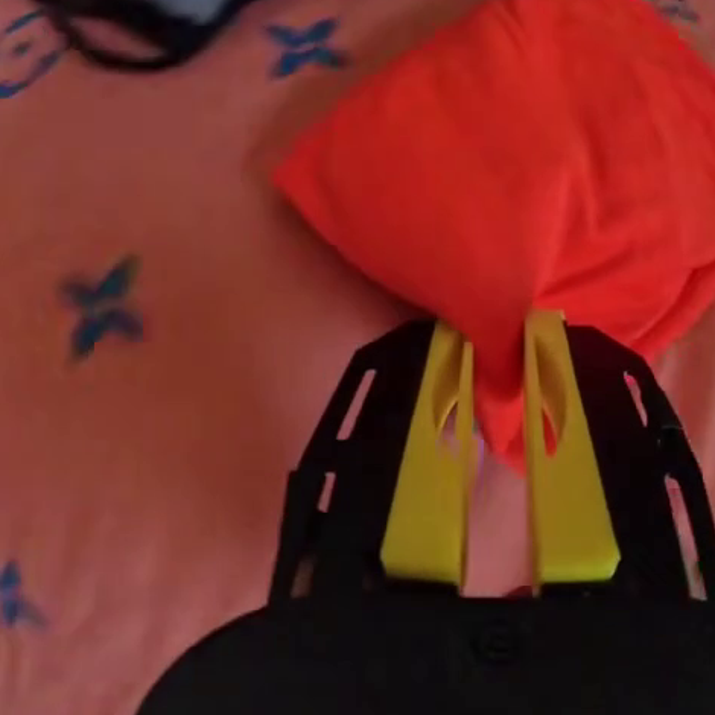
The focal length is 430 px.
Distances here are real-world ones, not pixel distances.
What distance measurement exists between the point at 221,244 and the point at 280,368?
5.6 centimetres

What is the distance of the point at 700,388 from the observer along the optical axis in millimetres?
165

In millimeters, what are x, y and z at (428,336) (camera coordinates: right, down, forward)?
(17, -5, 105)

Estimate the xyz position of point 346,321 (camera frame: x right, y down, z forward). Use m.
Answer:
(-0.005, -0.014, 0.168)

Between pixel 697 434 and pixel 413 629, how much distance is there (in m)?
0.193

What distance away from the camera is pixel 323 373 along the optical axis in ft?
0.546

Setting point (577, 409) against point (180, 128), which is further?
point (180, 128)

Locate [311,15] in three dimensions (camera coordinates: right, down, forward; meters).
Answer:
(-0.037, -0.173, 0.183)

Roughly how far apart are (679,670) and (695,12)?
0.411m

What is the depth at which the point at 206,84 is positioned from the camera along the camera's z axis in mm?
177

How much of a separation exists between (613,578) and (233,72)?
0.233 m

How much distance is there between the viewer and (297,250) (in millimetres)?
171

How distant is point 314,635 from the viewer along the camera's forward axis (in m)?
0.052

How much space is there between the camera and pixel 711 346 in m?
0.167

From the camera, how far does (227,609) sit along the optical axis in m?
0.157

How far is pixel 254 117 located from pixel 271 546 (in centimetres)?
17.8

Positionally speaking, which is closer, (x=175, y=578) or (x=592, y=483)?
(x=592, y=483)

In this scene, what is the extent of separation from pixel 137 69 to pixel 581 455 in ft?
0.815

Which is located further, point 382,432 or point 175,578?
point 175,578

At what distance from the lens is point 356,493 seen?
0.075 metres

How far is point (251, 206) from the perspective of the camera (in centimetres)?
17.2
